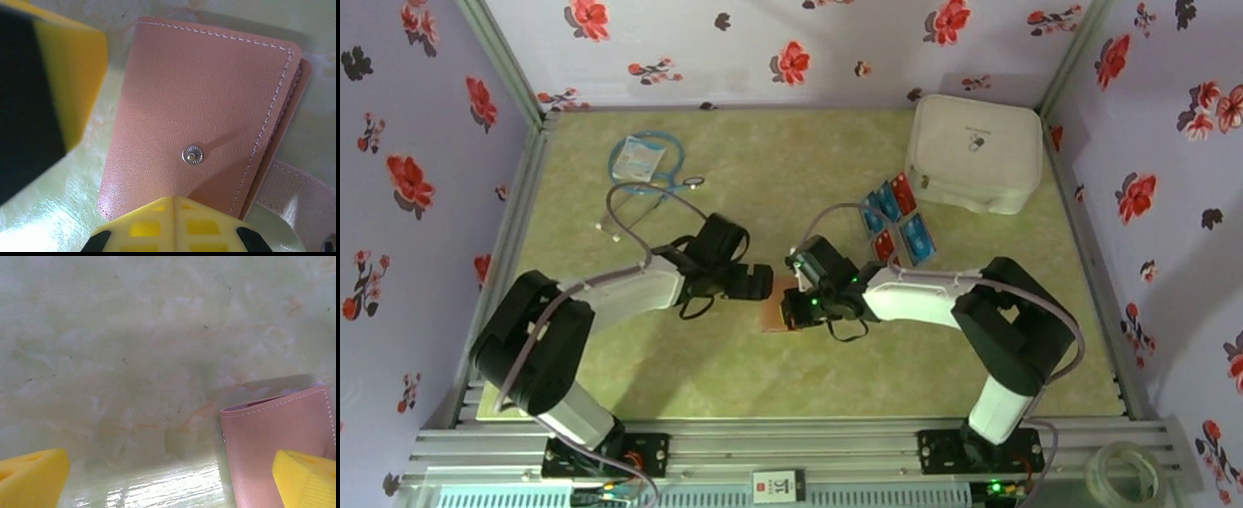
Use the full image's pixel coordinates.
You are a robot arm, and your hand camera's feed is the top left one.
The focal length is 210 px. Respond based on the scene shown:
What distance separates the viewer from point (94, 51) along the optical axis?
0.06m

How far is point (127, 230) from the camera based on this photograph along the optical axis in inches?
2.62

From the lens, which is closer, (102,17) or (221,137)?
(221,137)

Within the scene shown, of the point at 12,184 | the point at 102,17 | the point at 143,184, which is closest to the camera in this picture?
the point at 12,184

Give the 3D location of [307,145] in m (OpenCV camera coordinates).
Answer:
(0.056, 0.008, 0.082)

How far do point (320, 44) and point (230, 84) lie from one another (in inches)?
1.47

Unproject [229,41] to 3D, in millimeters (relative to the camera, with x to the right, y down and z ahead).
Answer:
(23, -33, 79)

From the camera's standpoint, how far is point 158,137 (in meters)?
0.09

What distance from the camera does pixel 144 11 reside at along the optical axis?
4.40 inches

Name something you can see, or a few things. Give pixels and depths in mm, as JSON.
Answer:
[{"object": "card holder", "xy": [210, 94], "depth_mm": 83}, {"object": "metal snap", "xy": [191, 155], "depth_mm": 88}]

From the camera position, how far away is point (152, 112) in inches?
3.71

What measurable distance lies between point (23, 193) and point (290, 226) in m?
0.21

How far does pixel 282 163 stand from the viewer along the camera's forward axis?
8.5 cm

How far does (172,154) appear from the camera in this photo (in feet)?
0.30

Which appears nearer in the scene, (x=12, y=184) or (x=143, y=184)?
(x=12, y=184)

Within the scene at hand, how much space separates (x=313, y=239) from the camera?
0.262 ft

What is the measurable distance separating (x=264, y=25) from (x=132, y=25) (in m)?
0.07
